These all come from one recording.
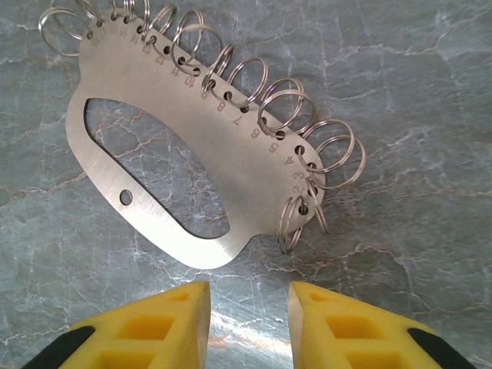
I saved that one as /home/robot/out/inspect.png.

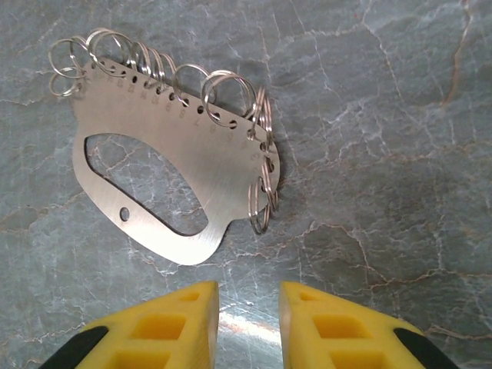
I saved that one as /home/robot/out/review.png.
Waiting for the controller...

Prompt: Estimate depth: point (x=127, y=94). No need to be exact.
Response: 0.17 m

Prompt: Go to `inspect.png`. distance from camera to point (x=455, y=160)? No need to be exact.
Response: 0.11 m

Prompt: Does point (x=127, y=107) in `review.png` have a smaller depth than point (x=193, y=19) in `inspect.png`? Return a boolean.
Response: false

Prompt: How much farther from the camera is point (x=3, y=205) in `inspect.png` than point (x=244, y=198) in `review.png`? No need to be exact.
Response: 0.05 m

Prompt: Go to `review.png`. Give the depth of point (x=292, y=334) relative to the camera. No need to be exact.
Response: 0.07 m

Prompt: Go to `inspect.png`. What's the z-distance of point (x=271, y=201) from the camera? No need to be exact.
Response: 0.13 m

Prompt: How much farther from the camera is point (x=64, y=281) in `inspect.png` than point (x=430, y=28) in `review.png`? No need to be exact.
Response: 0.06 m

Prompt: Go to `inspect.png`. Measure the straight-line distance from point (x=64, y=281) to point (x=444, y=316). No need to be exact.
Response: 0.18 m

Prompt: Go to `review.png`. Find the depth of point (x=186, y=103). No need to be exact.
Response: 0.15 m

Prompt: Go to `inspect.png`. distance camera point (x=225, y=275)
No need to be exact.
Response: 0.13 m

